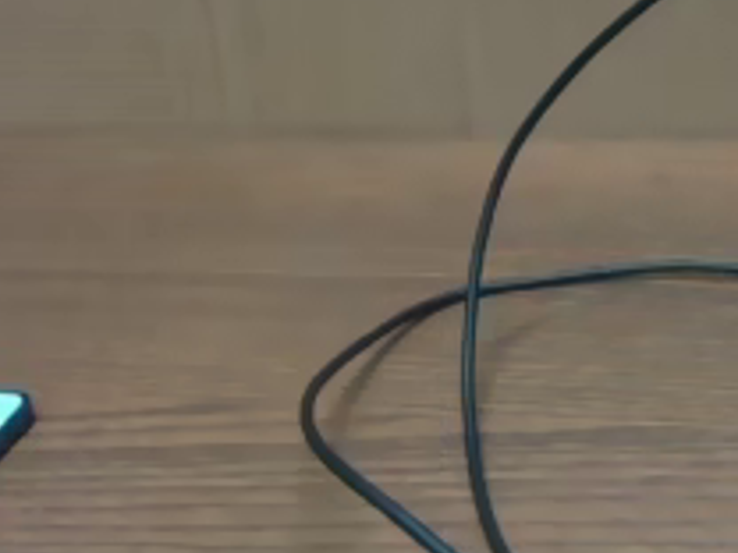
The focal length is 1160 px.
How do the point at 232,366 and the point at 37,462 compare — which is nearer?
the point at 37,462

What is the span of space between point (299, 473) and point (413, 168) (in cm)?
24.8

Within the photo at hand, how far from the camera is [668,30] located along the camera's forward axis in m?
0.586

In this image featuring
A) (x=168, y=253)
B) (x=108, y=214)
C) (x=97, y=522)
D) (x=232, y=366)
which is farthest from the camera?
(x=108, y=214)

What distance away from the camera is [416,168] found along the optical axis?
0.622 metres

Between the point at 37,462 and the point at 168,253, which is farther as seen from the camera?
the point at 168,253

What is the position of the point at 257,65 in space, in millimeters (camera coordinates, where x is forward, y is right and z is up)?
(679, -61, 122)

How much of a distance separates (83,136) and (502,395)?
0.386m

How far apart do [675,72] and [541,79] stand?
0.245 ft

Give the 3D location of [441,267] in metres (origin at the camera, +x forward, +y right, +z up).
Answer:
(0.524, 0.034, 0.005)

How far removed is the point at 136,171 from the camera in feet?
2.184

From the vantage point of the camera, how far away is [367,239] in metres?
0.559

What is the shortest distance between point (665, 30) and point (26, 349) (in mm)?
341

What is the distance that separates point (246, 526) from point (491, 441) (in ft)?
0.281

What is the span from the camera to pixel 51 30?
28.04 inches

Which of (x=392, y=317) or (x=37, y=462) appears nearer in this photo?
(x=37, y=462)

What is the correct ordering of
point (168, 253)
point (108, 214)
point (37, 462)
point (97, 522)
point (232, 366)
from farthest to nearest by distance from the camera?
point (108, 214) → point (168, 253) → point (232, 366) → point (37, 462) → point (97, 522)

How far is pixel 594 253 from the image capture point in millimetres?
515

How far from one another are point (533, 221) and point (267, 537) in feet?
0.730

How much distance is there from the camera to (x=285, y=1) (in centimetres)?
65.3

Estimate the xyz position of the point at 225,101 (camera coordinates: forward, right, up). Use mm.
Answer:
(697, -81, 104)

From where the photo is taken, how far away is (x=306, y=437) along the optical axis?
431mm

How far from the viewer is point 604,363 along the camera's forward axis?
1.442 feet
